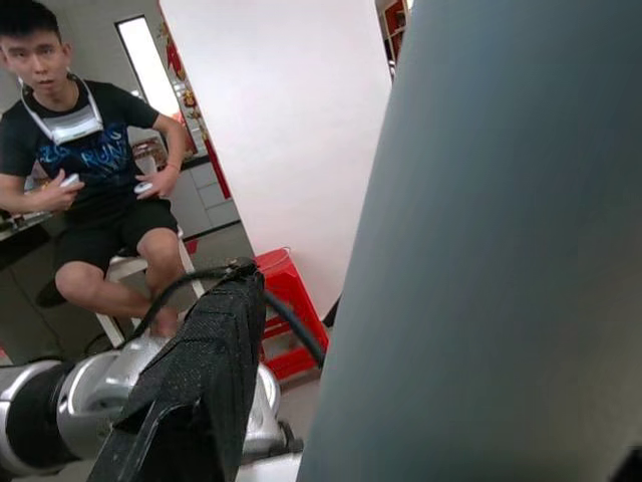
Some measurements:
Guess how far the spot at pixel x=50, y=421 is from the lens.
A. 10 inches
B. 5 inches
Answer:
A
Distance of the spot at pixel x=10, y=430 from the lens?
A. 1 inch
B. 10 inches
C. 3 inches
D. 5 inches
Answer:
B
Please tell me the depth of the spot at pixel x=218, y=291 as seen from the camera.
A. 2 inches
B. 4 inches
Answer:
B
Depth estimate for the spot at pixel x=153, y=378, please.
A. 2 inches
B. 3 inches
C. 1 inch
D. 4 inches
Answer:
B
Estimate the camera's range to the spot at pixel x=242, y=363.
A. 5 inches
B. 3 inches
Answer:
B
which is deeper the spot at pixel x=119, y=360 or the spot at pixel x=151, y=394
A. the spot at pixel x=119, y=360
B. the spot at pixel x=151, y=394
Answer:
A
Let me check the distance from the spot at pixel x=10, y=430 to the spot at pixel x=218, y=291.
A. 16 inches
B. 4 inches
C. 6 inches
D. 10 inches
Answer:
D
